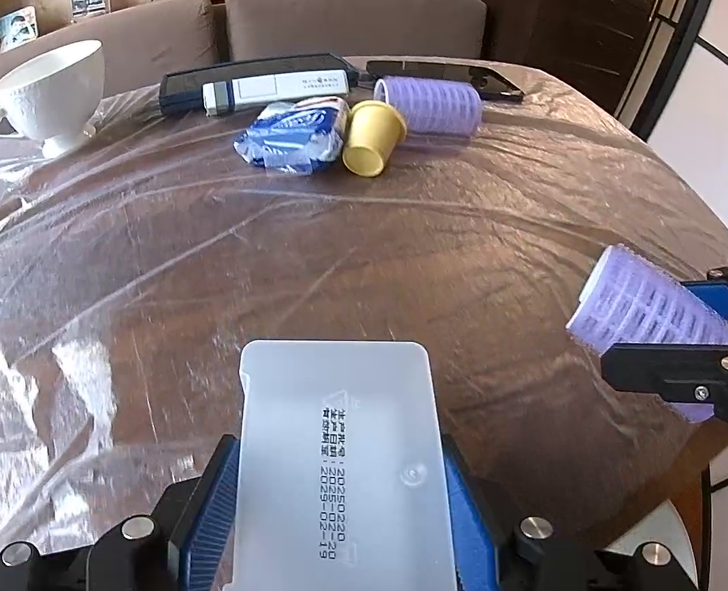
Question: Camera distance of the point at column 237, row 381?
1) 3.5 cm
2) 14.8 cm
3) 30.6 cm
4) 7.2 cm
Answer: 2

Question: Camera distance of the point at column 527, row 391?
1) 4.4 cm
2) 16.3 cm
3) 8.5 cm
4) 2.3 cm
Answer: 2

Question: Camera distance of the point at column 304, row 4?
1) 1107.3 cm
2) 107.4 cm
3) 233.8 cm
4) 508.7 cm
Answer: 2

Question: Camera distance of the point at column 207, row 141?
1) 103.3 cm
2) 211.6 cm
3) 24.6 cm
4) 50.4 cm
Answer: 3

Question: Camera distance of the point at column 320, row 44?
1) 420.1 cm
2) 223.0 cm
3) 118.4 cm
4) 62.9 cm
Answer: 3

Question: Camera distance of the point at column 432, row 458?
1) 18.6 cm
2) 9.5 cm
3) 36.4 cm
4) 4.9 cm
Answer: 2

